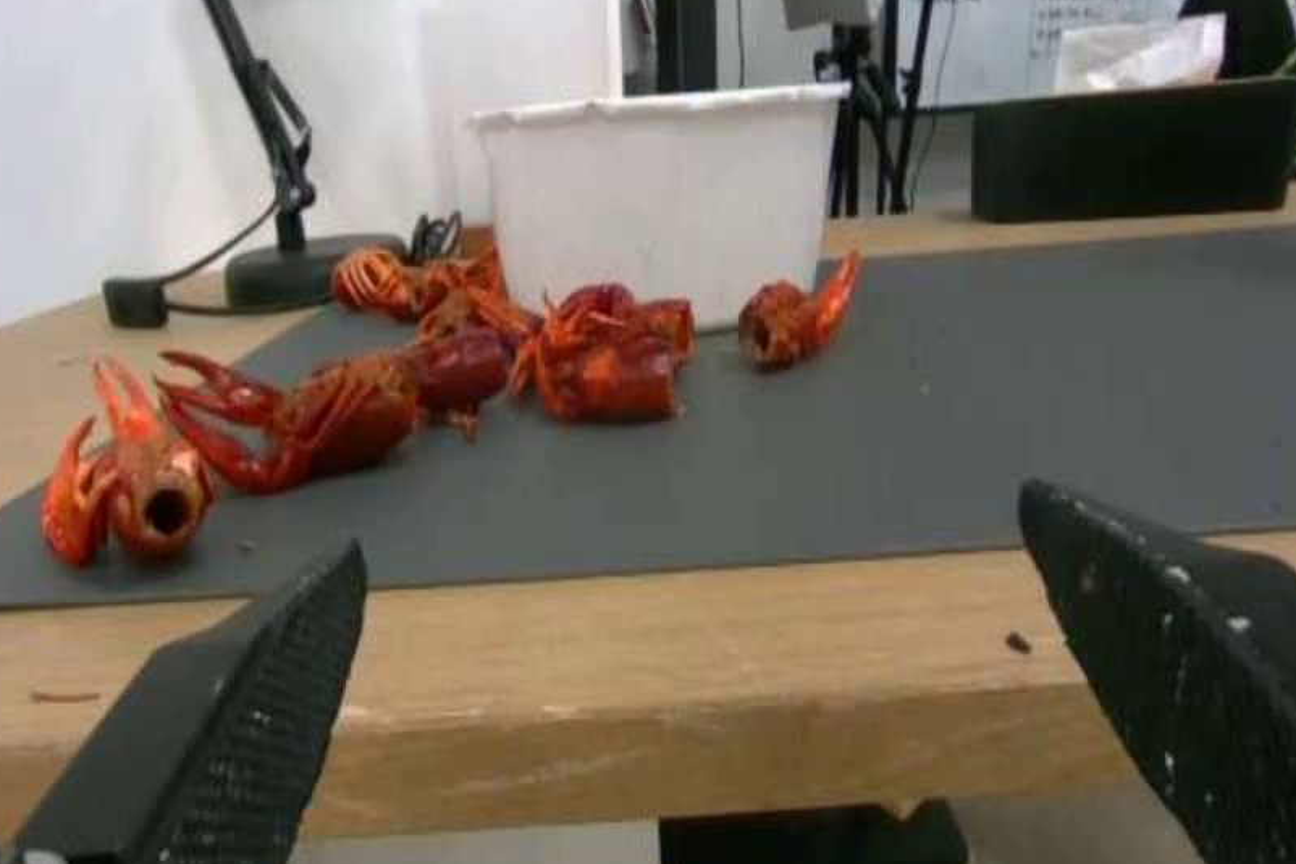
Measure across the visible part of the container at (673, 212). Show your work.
Actual span: about 17.7 cm
Opposite edges: (495, 225), (824, 202)
Span in the image = sqrt((824 - 495)^2 + (225 - 202)^2) = 330 px
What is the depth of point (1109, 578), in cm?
9.7
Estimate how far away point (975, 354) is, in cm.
35.2
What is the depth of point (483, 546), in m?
0.231
